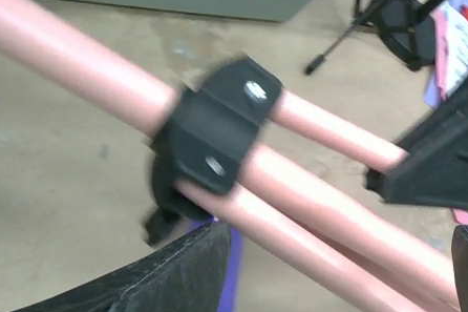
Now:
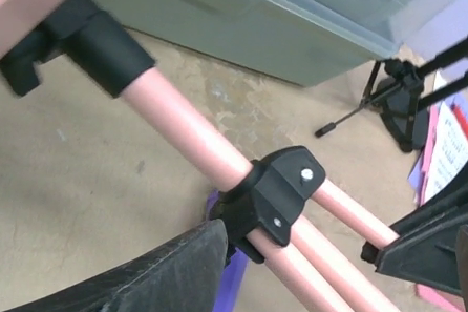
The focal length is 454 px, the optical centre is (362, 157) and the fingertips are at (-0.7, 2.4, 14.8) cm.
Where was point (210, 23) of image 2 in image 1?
out of view
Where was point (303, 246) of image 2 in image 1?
[266, 189]
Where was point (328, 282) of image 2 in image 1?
[314, 229]
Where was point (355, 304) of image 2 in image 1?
[360, 250]
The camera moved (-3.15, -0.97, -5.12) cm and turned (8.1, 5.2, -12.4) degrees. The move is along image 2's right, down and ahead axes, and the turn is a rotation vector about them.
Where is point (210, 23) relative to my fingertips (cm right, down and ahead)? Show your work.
Match in image 1: out of view, so can't triangulate
Depth ≈ 35.4 cm
Right of the camera = (x - centre x) · depth / focal length = (210 - 362) · 35.4 / 454 = -11.9 cm
Down from the camera = (y - centre y) · depth / focal length = (23 - 157) · 35.4 / 454 = -10.4 cm
From the fingertips = (right, down, depth) - fingertips = (-11.9, -10.4, 35.4) - (-0.7, 2.4, 14.8) = (-11.2, -12.8, 20.6) cm
Would the fingertips close on that exact spot? no
